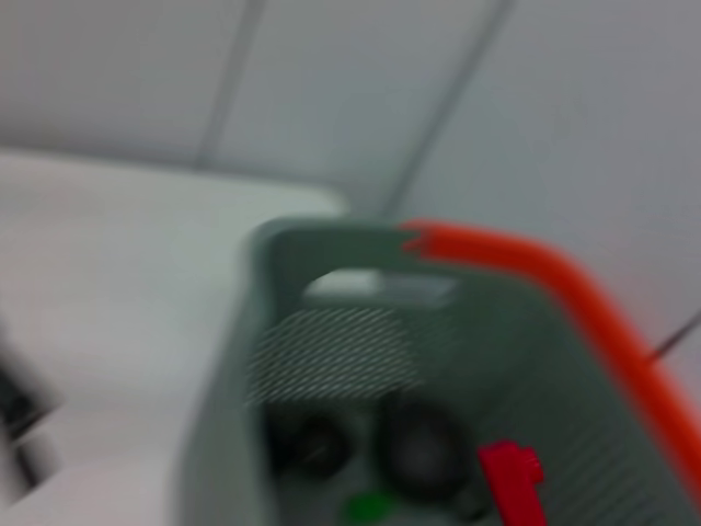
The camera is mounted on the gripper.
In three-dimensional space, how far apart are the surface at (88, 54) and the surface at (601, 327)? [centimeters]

48.5 cm.

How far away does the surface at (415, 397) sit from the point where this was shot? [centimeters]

53.5 cm.

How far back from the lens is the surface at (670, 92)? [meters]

0.485 m.

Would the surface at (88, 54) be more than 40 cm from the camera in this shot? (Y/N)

Y.

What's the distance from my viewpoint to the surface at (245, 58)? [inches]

24.9 in.

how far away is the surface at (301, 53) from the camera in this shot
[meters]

0.643 m.

